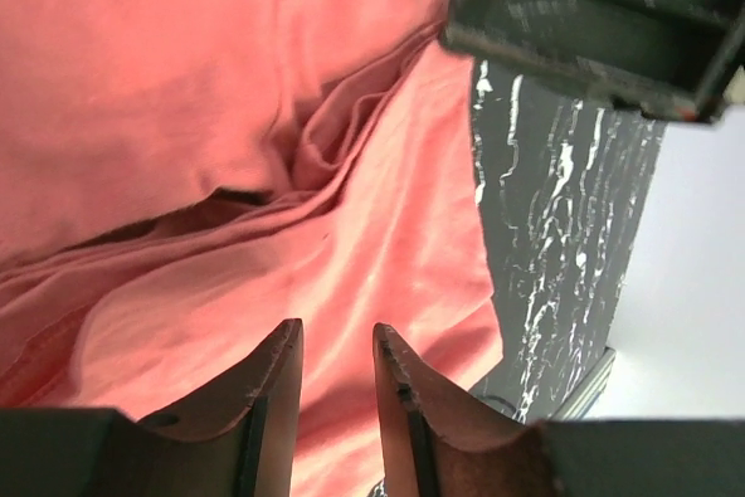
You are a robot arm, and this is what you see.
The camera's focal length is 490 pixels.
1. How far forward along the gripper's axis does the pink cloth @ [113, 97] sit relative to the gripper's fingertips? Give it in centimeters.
About 3.0 cm.
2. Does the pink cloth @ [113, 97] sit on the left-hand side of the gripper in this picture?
Yes.
